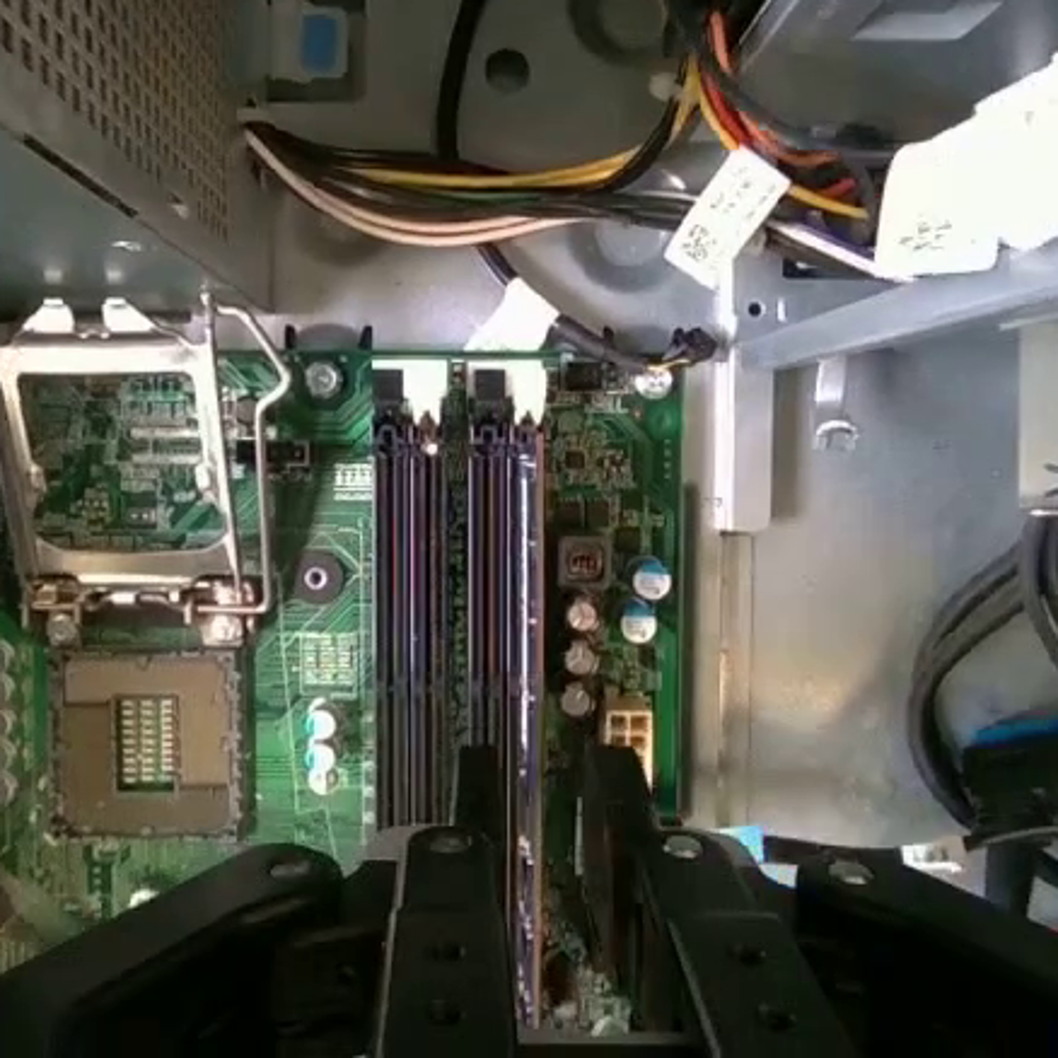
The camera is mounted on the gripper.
Q1. Would the open processor socket be narrow enough for fingers opened to 6.6 cm? Yes or no?
A1. yes

Q2. Could you check if the open processor socket is to the left or right of the green motherboard seen at (327,626) in this image?
A2. left

Q3. In this wrist-camera shot, is the green motherboard seen at (327,626) to the right or the left of the ram?
A3. left

